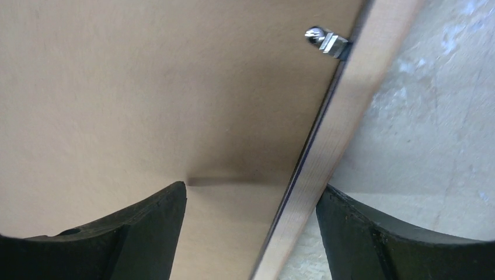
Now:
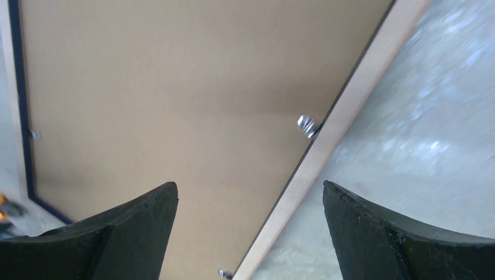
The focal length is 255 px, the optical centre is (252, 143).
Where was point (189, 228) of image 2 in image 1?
hidden
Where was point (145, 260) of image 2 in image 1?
on the gripper
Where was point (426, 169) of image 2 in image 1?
[445, 132]
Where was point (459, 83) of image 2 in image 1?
out of view
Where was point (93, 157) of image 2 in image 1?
out of view
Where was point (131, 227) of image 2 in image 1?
on the gripper
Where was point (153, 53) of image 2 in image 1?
out of view
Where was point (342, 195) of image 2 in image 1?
on the gripper
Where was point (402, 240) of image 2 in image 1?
on the gripper
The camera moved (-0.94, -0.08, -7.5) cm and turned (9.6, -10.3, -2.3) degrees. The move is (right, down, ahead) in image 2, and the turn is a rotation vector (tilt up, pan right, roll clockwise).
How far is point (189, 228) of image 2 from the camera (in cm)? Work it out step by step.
In image 1: hidden, so can't triangulate
Estimated depth ~ 28.6 cm
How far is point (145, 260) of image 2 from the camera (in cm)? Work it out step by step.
In image 1: it moves with the camera, so can't triangulate
Estimated depth ~ 10.3 cm
